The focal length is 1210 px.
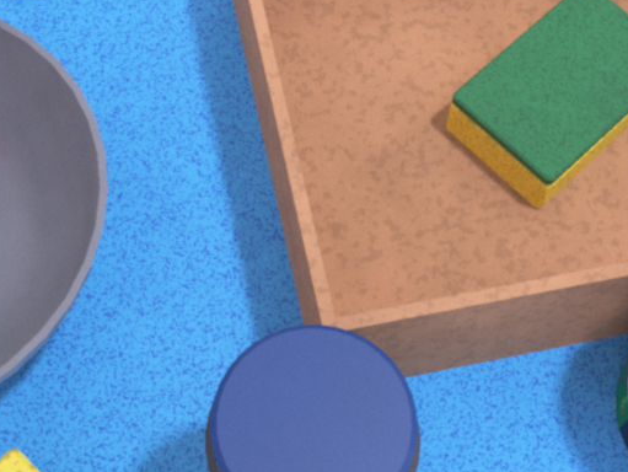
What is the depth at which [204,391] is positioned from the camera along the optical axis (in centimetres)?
48.8

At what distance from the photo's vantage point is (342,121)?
1.755 feet

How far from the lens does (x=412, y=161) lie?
528 millimetres

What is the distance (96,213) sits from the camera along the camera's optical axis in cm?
45.3

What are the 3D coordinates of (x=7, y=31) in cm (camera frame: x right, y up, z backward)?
(-12.2, 8.1, -47.9)

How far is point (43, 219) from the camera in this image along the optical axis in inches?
19.76

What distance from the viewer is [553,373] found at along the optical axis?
1.620 ft

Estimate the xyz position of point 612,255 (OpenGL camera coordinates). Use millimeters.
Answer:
(126, -8, -512)

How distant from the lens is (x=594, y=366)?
1.625 feet

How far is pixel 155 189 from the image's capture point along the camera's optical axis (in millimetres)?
523

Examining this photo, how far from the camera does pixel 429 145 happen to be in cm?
53.1
